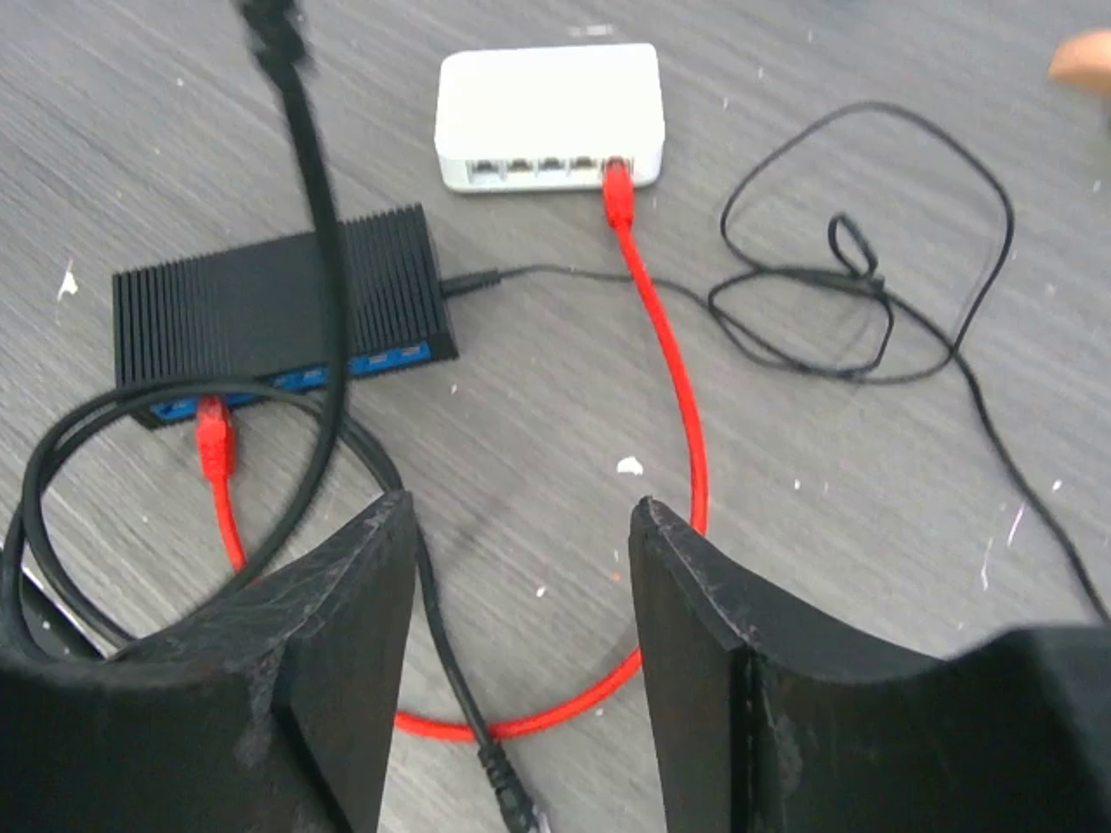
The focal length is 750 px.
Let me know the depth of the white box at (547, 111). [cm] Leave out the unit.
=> 34.0
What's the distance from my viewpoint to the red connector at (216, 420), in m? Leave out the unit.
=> 0.309
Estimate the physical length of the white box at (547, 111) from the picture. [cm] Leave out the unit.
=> 10.2
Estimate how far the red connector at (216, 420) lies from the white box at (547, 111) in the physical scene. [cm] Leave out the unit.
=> 19.9
